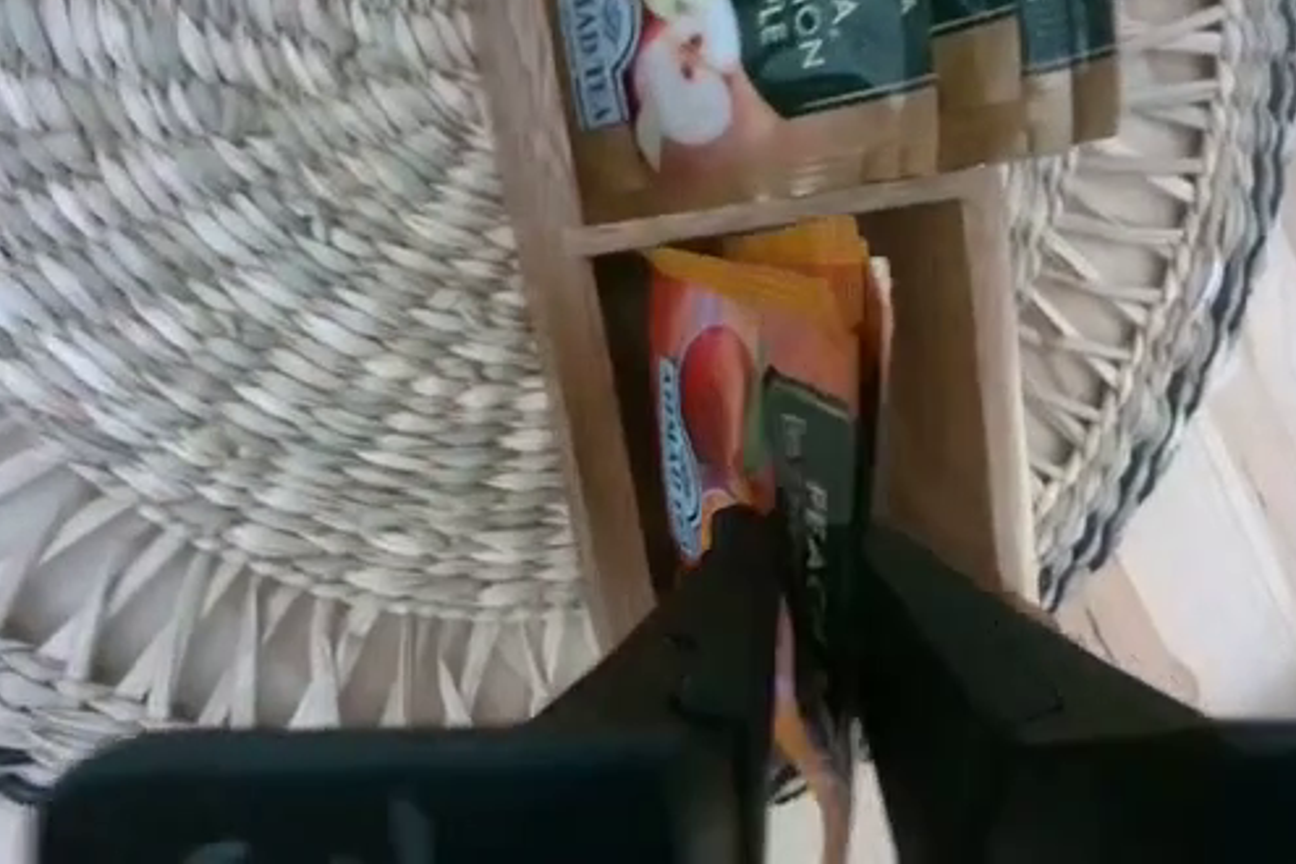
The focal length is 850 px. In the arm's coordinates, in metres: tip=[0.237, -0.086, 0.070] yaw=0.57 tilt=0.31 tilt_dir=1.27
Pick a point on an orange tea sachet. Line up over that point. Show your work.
Orange tea sachet: at (729, 420)
Spot straight below the gripper: (685, 426)
Error right in the image ~ -0.010 m, after correcting for the viewing angle (in raw pixels, the point is right of the landing spot)
Error up in the image ~ 0.016 m
Image right, in the arm's axes = (cos(yaw), sin(yaw)) = (cos(0.57), sin(0.57)) = (0.842, 0.540)
Image up, in the arm's axes = (-sin(yaw), cos(yaw)) = (-0.540, 0.842)
Move = error right * image right + error up * image up = -0.010 * (0.842, 0.540) + 0.016 * (-0.540, 0.842) = (-0.017, 0.008) m
Goal = tip + move = (0.237, -0.086) + (-0.017, 0.008) = (0.220, -0.078) m
Length of the move = sqrt((-0.017)**2 + 0.008**2) = 0.019 m
Lined up to begin with (within 0.02 m)? 0.019 < 0.02, so yes
